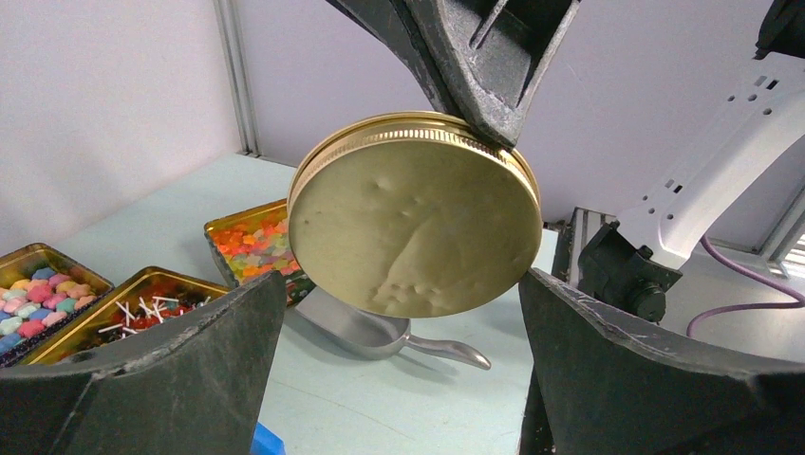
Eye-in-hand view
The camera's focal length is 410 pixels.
- Which is nearer the gripper, the scoop or the gold lid?
- The gold lid.
